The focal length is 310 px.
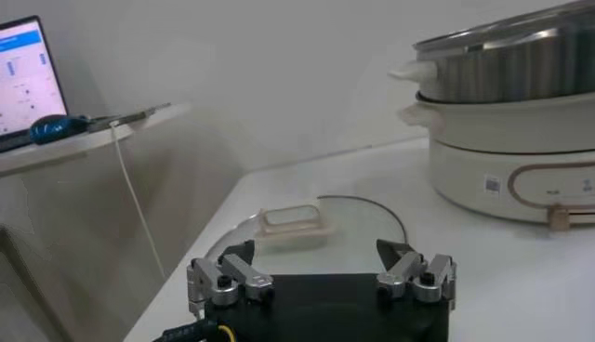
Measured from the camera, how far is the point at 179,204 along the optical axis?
86.7 cm

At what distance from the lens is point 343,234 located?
1.392 ft

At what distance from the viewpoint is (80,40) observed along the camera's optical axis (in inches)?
29.14

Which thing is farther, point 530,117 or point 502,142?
point 502,142

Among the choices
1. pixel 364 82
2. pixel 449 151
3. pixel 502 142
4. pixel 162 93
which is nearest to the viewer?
pixel 502 142

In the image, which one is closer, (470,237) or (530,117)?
(530,117)

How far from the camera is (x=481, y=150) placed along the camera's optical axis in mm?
352

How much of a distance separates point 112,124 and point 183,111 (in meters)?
0.244

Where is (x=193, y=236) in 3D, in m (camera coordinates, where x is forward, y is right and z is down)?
(0.897, -0.314, 0.184)

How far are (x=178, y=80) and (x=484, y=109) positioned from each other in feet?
2.210

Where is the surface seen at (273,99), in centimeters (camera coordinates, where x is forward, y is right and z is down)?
(74.1, -6.5, -17.9)

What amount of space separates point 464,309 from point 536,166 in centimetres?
16.9

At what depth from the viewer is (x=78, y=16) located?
721 mm

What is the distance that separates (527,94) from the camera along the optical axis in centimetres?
29.6

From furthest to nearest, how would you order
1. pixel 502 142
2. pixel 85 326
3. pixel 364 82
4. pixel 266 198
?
pixel 85 326
pixel 364 82
pixel 266 198
pixel 502 142

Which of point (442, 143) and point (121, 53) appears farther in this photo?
point (121, 53)

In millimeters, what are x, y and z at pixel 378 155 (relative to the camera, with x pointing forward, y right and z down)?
(684, 175, -41)

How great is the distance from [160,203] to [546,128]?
87.3 centimetres

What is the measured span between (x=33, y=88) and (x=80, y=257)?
0.564m

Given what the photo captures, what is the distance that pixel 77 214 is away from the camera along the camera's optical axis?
926 millimetres

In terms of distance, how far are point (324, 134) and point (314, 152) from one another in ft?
0.178

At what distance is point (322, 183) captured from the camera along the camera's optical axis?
0.617 metres

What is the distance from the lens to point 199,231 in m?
0.889
